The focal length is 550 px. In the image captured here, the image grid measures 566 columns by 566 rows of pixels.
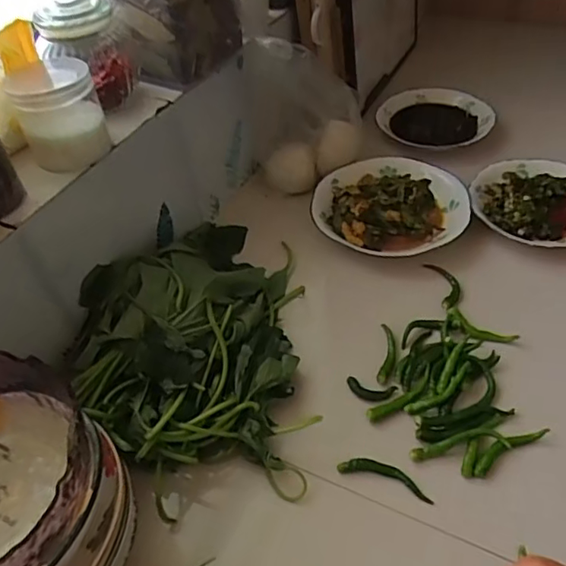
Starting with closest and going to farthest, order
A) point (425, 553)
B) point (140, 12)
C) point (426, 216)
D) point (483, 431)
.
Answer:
1. point (425, 553)
2. point (483, 431)
3. point (140, 12)
4. point (426, 216)

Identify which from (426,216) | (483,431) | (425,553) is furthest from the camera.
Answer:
(426,216)

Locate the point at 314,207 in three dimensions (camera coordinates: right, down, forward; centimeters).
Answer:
(4.5, -11.0, 79.2)

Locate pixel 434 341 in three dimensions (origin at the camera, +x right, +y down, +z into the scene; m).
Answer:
(0.180, 0.069, 0.643)

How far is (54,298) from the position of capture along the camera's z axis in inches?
22.75

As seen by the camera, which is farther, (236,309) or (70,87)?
(236,309)

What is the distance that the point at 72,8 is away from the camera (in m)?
0.58

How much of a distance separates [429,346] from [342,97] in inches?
15.48

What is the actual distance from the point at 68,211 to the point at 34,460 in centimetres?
32.8

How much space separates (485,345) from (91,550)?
0.45 metres

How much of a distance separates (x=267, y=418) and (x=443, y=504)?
185 mm

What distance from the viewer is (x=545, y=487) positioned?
1.663ft

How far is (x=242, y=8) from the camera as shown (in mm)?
688

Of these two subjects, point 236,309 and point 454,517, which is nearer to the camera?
point 454,517

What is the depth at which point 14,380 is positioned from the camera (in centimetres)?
47.4

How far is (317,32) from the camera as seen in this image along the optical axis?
838 mm

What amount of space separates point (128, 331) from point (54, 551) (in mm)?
236

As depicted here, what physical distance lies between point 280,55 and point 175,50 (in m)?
0.13

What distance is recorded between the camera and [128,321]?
585mm

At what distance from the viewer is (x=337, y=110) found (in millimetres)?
804

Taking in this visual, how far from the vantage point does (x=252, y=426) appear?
53.2 cm

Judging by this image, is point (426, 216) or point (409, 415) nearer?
point (409, 415)

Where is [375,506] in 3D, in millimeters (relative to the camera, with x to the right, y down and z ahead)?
(87, 208, 512)
